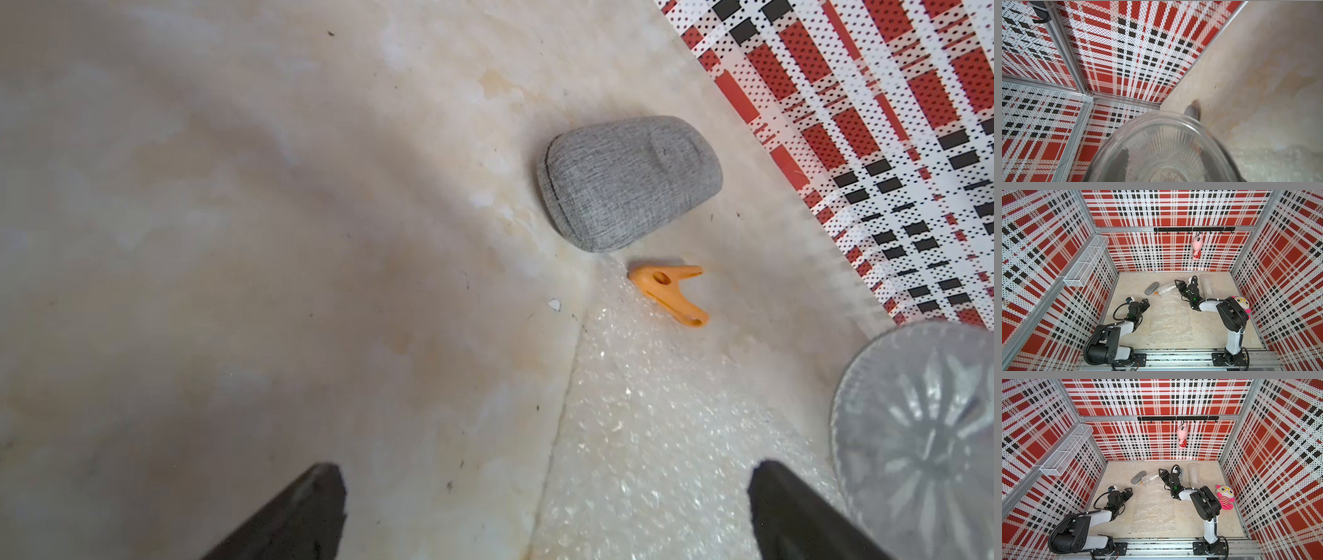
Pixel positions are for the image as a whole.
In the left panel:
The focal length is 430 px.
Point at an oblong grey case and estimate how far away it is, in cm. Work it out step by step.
Location: (631, 182)
Edges: (598, 123), (655, 229)
Size in pixels = √((655 − 598)² + (229 − 123)²) = 120 px
Physical size ≈ 5.7 cm
Depth = focal length × physical size ÷ size in pixels = 430 × 5.7 ÷ 120 = 20.4 cm
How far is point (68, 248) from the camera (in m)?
0.106
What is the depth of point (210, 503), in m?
0.107
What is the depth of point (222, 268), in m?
0.124
